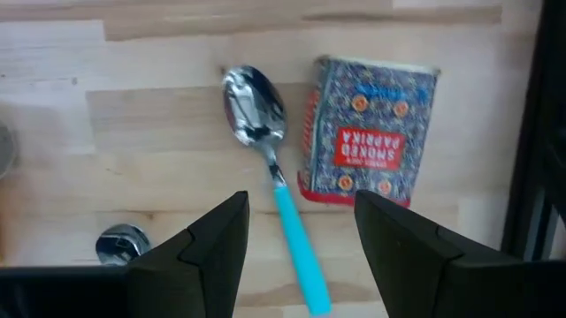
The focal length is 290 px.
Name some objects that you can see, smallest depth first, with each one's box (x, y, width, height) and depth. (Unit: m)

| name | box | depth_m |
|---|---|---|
| smoked paprika tin | [298, 56, 142, 150] | 0.155 |
| spoon with turquoise handle | [223, 65, 108, 251] | 0.183 |
| black frame | [501, 0, 65, 261] | 0.196 |
| small round metal object | [96, 224, 55, 42] | 0.199 |

